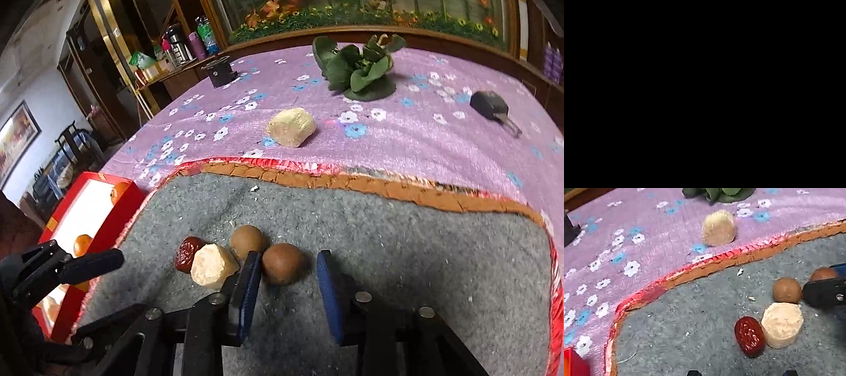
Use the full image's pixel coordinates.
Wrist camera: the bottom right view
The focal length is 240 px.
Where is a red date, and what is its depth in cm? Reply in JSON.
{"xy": [750, 337], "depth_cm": 15.7}
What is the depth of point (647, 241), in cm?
29.6
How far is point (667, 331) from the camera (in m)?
0.184
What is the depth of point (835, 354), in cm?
15.4
